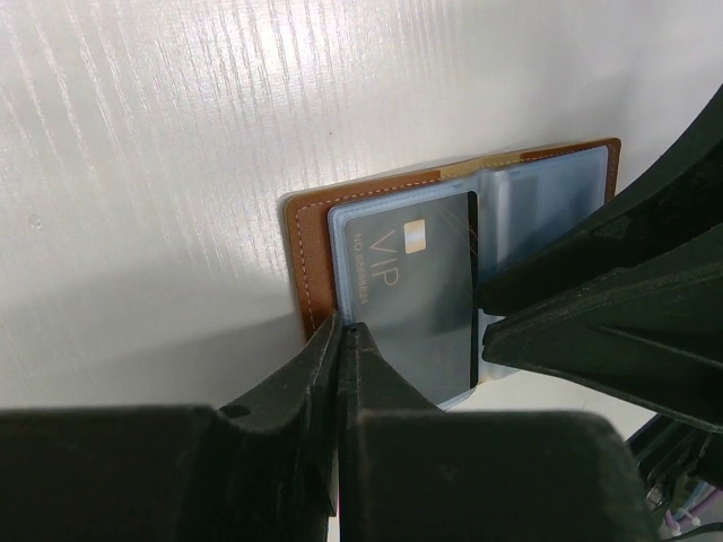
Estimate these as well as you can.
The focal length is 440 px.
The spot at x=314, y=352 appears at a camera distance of 4.3 inches.
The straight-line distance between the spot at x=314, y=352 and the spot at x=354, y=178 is 2.4 inches.
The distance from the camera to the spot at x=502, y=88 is 6.6 inches.
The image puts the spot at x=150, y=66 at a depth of 4.2 inches.
